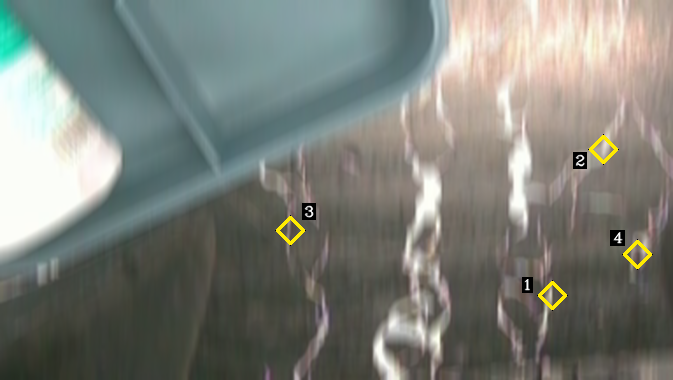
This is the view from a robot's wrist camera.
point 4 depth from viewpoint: 280 millimeters.
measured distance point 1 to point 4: 36 millimeters.
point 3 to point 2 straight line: 113 millimeters.
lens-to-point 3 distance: 263 millimeters.
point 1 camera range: 284 millimeters.
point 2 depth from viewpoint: 260 millimeters.
